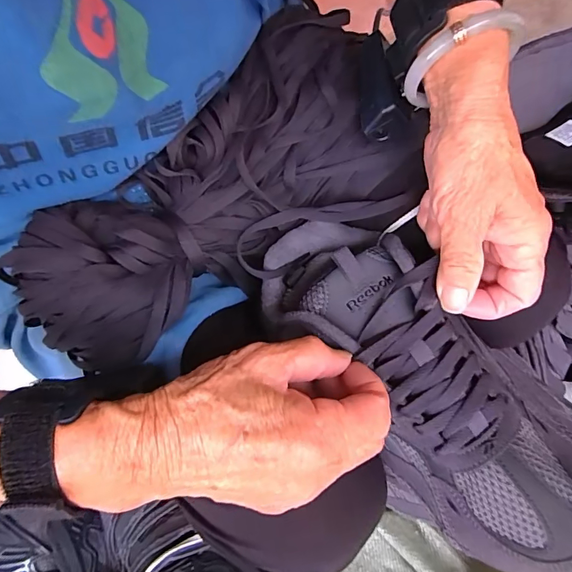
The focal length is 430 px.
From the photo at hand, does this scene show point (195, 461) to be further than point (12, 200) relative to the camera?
No

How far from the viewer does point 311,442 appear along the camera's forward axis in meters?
0.174

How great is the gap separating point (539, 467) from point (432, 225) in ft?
0.463

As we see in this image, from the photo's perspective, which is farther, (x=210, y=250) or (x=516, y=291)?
(x=210, y=250)

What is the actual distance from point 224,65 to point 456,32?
0.468 feet

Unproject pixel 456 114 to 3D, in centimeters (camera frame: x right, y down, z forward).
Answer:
(8.6, -8.6, 20.9)

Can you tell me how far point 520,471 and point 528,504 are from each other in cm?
1.5

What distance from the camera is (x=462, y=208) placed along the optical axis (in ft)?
0.681

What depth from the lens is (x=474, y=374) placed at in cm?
23.2

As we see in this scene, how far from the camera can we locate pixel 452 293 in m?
0.233

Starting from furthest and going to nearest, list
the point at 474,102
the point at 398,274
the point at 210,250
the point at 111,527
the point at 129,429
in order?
the point at 111,527 > the point at 210,250 > the point at 398,274 > the point at 474,102 > the point at 129,429

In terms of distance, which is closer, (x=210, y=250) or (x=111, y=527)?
(x=210, y=250)

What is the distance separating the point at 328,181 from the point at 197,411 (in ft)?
0.621

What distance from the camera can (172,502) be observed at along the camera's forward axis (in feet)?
1.668

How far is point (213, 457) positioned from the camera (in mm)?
181

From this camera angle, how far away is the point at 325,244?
307 mm

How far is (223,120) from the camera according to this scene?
0.273 metres

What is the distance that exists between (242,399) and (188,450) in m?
0.030

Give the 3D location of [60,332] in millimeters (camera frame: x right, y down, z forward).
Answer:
(-136, 28, 266)

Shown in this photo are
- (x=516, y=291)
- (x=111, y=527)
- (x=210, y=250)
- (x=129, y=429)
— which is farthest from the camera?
(x=111, y=527)

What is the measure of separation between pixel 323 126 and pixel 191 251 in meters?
0.126

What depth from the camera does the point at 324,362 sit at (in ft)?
0.703

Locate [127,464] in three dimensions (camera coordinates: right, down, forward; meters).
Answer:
(-0.065, 0.074, 0.181)
